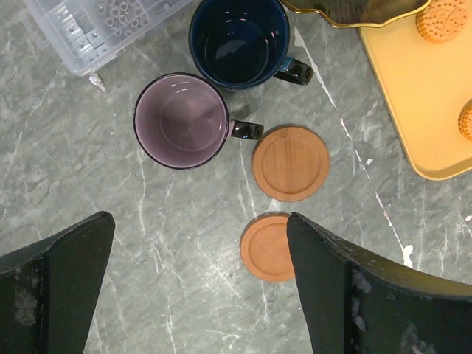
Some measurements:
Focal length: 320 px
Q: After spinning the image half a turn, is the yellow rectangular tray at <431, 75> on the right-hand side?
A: no
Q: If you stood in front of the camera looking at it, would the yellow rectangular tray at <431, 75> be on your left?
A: yes
